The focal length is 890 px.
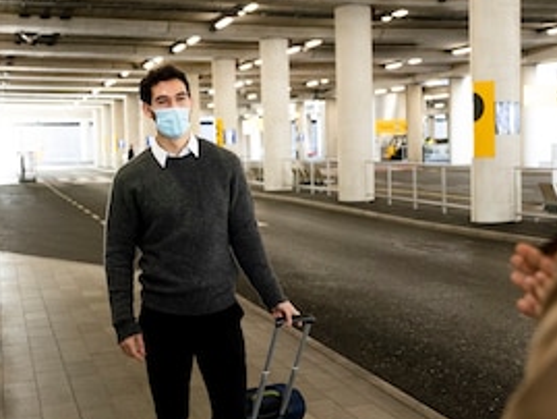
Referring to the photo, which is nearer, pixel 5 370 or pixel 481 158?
pixel 5 370

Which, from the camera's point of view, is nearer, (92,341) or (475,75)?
(92,341)

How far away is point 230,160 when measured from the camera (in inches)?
161

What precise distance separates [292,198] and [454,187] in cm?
583

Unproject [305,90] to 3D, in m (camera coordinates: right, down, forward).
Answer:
(1.99, -8.60, 64.56)

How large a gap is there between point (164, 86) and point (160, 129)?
0.24m

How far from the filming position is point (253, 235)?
13.5 feet

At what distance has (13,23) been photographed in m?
28.7

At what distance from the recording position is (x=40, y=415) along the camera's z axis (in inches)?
244

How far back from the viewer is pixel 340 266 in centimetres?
1341

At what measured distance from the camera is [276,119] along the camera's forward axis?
30.7 m

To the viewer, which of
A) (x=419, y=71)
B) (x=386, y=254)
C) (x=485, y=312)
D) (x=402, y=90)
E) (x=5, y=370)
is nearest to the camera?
(x=5, y=370)

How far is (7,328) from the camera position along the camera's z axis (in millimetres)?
9278

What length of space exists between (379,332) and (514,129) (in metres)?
10.5

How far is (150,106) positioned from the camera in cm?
418

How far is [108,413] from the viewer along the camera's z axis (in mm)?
6205

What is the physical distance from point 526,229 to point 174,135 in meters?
14.0

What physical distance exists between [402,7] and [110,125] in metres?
53.0

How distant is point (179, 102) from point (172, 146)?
24 cm

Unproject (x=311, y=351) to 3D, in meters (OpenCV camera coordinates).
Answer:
(0.30, 1.25, 7.85)

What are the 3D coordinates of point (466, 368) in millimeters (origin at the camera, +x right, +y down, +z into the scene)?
(1532, 1287, 7139)

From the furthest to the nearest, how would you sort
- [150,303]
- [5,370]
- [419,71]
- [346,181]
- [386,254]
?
[419,71]
[346,181]
[386,254]
[5,370]
[150,303]

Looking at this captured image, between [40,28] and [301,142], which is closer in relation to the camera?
[40,28]
